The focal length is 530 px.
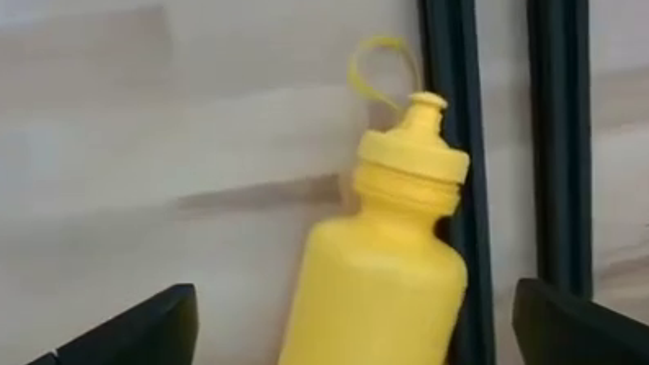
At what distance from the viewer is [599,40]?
267 mm

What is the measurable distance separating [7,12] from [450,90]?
7.91 inches

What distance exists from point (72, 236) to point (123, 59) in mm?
88

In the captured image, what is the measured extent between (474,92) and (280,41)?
94 mm

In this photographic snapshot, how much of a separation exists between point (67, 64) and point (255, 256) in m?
0.124

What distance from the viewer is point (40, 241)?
252 millimetres

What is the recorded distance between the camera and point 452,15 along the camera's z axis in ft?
0.815

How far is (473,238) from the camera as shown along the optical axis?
0.265 m

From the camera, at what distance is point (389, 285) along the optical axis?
20.5cm

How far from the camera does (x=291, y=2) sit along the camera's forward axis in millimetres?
252

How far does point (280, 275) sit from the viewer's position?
0.886 ft

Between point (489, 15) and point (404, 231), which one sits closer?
point (404, 231)

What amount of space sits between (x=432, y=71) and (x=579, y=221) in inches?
4.19

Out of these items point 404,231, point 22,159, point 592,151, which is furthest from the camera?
point 592,151

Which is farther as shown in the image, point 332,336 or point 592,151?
point 592,151

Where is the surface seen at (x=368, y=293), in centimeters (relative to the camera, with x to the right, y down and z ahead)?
(1.7, 4.4, 20.6)

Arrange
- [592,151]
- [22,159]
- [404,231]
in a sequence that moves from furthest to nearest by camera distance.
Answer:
[592,151] → [22,159] → [404,231]

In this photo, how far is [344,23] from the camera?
10.09 inches

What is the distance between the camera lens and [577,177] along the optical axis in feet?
0.866

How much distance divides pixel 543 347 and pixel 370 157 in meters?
0.128

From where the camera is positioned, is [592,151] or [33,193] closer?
[33,193]

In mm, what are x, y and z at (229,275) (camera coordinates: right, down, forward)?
(-48, 47, 267)

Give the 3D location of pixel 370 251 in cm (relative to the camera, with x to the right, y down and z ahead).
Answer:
(1.8, 2.7, 20.8)
